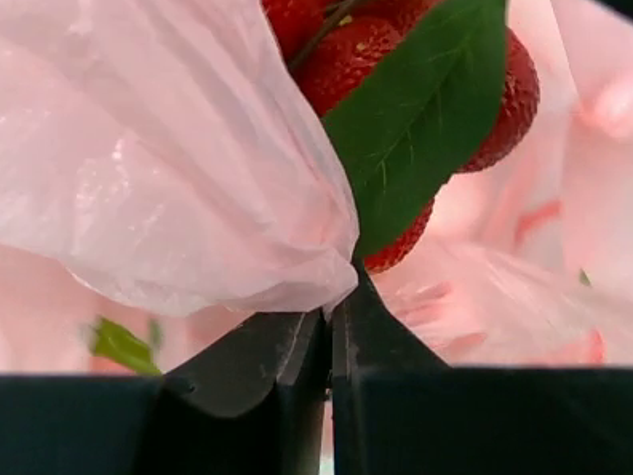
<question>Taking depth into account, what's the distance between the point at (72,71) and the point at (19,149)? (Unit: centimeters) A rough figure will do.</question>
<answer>Roughly 2 centimeters.</answer>
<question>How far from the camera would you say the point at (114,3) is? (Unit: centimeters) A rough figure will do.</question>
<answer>That's 11 centimeters.</answer>
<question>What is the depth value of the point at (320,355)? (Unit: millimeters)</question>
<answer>Roughly 88 millimeters from the viewpoint.</answer>
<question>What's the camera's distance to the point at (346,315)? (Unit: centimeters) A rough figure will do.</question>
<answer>About 11 centimeters from the camera.</answer>
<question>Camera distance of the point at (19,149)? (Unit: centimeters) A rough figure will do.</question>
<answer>I'd estimate 12 centimeters.</answer>
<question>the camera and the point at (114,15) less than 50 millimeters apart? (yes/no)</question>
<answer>no</answer>
